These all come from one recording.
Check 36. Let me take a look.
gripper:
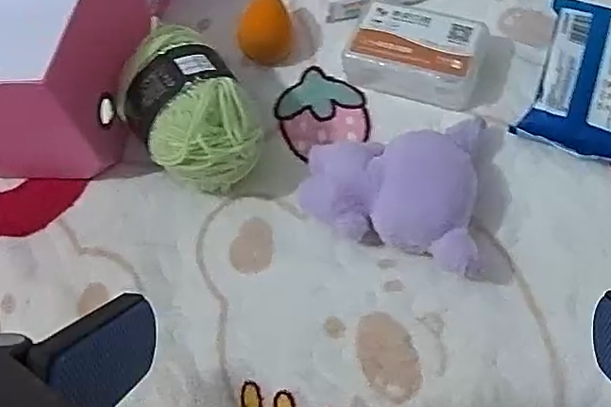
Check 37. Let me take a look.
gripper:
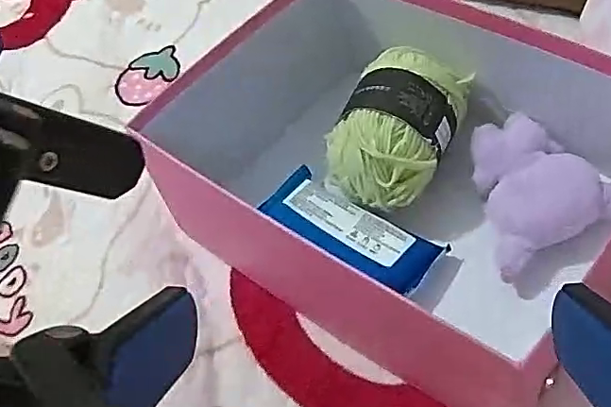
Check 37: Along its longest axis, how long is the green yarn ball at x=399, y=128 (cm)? 11.4
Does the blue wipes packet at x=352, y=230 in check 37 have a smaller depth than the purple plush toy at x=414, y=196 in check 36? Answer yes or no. no
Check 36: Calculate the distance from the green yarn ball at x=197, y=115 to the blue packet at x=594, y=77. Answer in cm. 24.7
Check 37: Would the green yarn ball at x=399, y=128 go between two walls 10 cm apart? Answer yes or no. yes
